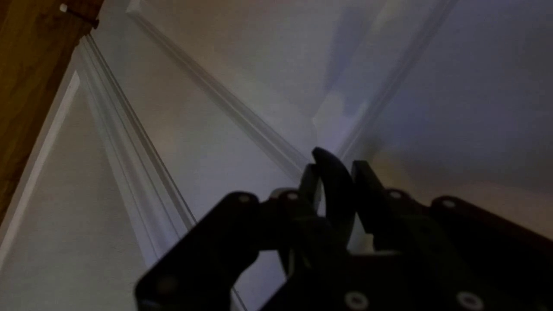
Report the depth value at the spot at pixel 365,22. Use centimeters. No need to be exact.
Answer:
24 cm
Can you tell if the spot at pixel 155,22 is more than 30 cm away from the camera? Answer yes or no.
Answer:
yes
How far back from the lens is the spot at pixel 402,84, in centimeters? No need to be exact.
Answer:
21 cm
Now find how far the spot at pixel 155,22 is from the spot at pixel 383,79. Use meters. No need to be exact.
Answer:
0.46 m
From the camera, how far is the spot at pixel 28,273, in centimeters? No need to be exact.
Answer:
68 cm
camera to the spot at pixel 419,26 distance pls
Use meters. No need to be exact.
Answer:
0.21 m
